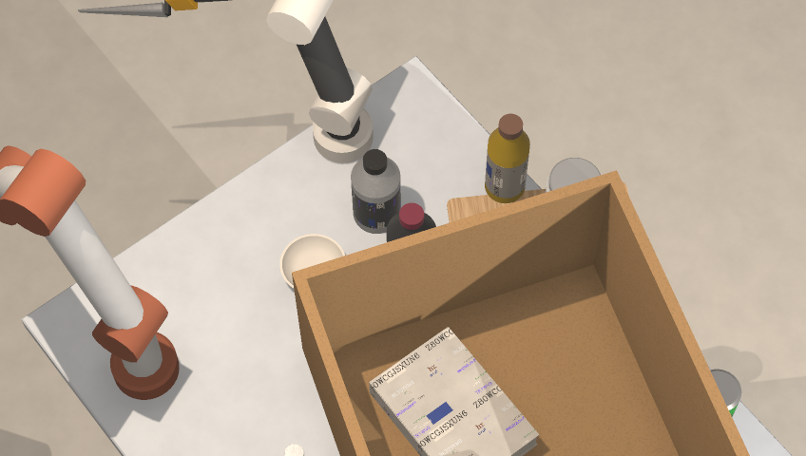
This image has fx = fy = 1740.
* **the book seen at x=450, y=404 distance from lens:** 2.11 m
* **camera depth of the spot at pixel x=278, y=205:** 2.28 m
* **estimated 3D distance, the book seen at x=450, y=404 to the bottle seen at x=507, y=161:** 0.31 m
